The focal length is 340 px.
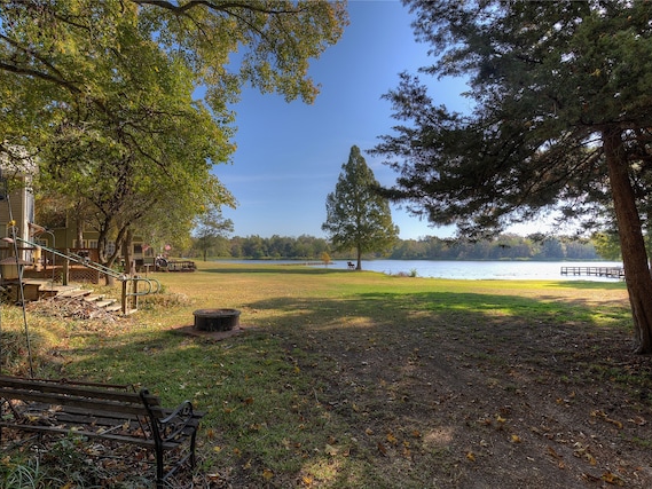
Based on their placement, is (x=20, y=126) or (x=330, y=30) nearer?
(x=20, y=126)

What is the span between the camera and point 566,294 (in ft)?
54.9

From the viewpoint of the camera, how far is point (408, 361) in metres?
6.16

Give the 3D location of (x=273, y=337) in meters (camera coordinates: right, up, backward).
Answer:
(-1.20, -2.11, -7.62)

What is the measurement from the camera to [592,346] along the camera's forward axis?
6966mm

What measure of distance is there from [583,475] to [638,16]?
5.24 m

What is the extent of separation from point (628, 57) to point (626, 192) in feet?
12.1

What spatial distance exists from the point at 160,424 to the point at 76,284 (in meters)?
11.3

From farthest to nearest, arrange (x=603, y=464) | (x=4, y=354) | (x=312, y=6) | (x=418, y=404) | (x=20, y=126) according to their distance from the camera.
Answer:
1. (x=312, y=6)
2. (x=20, y=126)
3. (x=4, y=354)
4. (x=418, y=404)
5. (x=603, y=464)

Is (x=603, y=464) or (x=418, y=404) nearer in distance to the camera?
(x=603, y=464)

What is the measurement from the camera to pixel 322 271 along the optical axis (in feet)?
118

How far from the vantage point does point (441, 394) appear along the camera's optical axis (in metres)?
4.73

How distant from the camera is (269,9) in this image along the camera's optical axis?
8.05 metres

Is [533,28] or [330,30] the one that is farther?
[330,30]

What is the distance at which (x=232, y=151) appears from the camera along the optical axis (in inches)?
385

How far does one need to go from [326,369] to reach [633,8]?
6498 mm

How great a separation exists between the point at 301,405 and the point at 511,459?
7.53ft

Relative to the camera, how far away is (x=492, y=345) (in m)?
7.22

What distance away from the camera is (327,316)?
10441 millimetres

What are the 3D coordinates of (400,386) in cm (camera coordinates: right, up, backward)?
(109, -209, -499)

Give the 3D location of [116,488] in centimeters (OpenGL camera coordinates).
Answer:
(-144, -167, -228)

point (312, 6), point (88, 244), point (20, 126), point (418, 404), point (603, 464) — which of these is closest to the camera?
point (603, 464)

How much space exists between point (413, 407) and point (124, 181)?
10.9 meters
